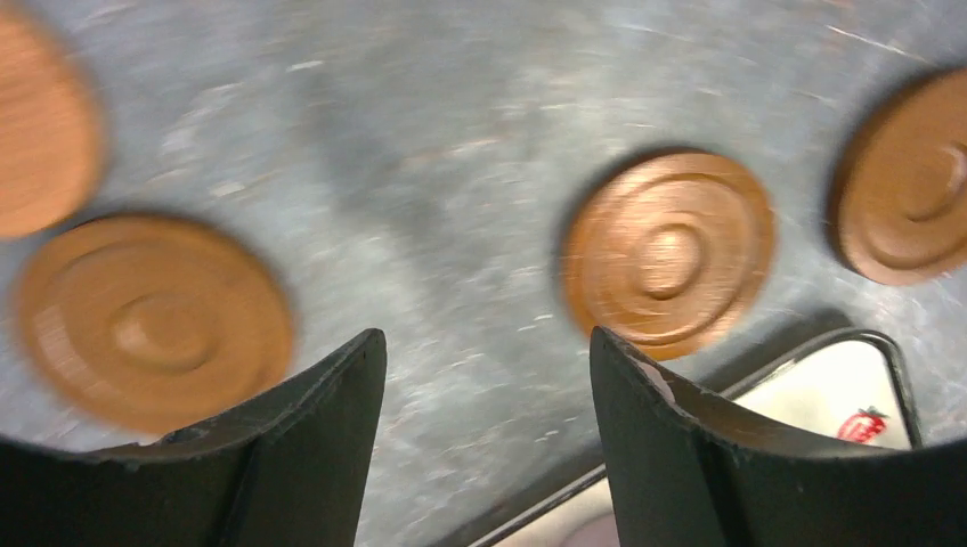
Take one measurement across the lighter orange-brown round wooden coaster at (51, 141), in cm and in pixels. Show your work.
Physical span ≈ 6.7 cm
Edges: (51, 37), (51, 223)
Span in the image = 223 − 37 = 186 px
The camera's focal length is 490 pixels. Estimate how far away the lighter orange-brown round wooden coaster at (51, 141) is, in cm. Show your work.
Depth = focal length × physical span / span in the image = 490 × 6.7 / 186 = 17.7 cm
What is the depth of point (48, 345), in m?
0.206
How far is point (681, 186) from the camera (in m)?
0.223
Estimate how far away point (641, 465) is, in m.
0.097
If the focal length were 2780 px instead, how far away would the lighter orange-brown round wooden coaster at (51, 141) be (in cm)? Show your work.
Depth = focal length × physical span / span in the image = 2780 × 6.7 / 186 = 100.1 cm
